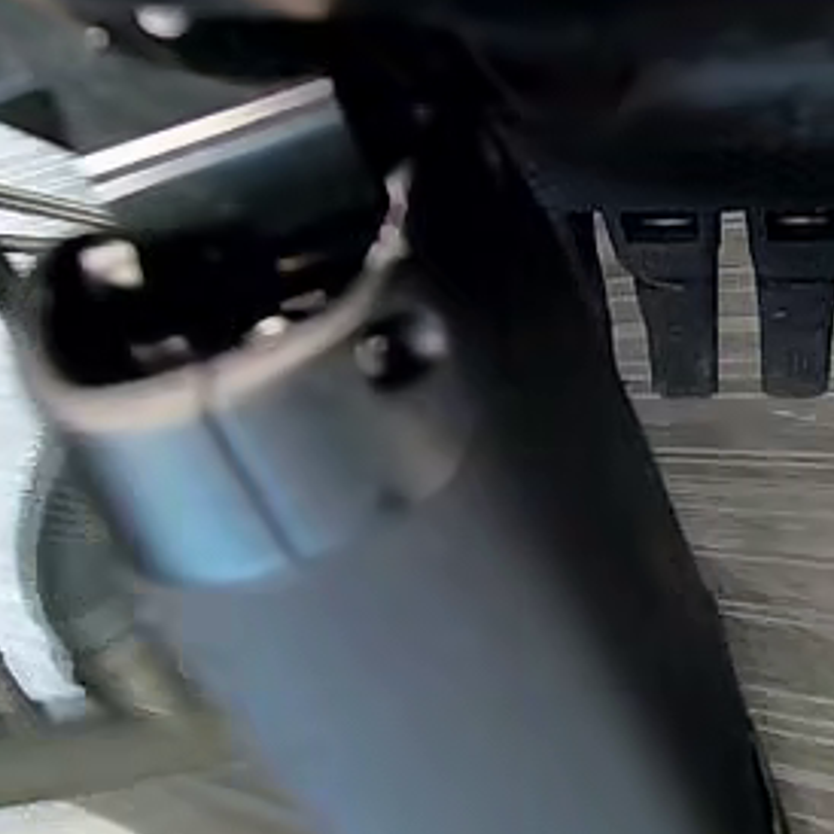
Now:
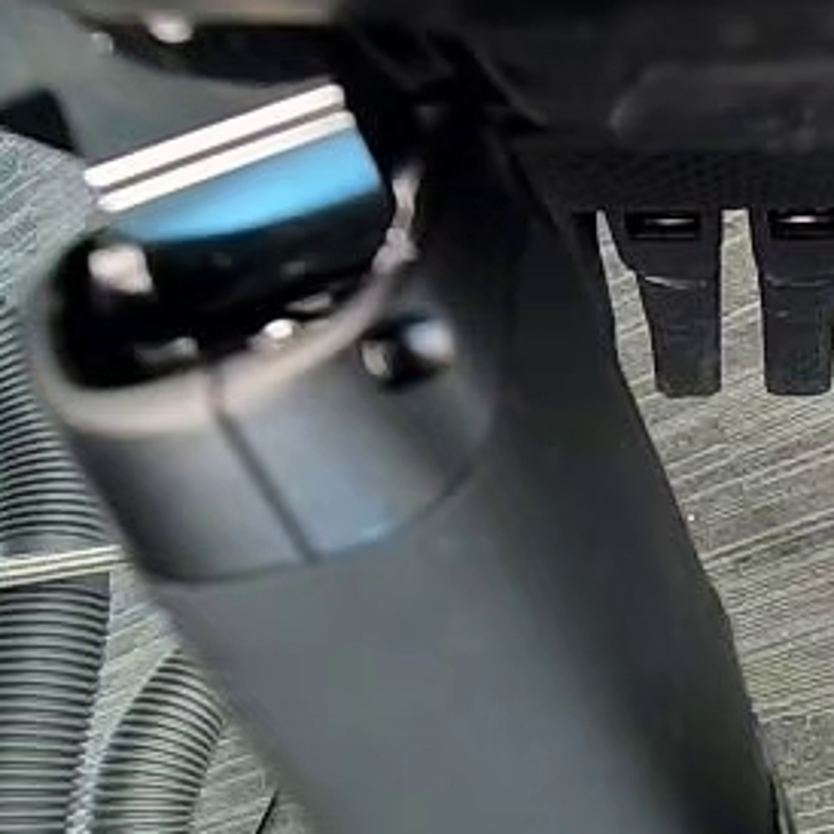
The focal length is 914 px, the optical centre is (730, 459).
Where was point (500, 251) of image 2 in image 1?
on the gripper
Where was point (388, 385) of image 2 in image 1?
on the gripper
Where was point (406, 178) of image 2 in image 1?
on the gripper
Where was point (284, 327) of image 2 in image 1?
on the gripper
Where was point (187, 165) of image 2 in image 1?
moved
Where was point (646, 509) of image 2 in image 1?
on the gripper
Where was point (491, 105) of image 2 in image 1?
on the gripper
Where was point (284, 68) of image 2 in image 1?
on the gripper
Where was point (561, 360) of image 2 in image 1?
on the gripper
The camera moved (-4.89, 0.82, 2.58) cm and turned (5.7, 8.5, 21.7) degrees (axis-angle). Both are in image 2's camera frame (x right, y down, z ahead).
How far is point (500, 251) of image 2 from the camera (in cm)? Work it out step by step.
Match in image 1: it moves with the camera, so can't triangulate
Depth by eye ≈ 5.5 cm
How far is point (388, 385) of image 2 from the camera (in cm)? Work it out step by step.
Match in image 1: it moves with the camera, so can't triangulate
Depth by eye ≈ 4.6 cm
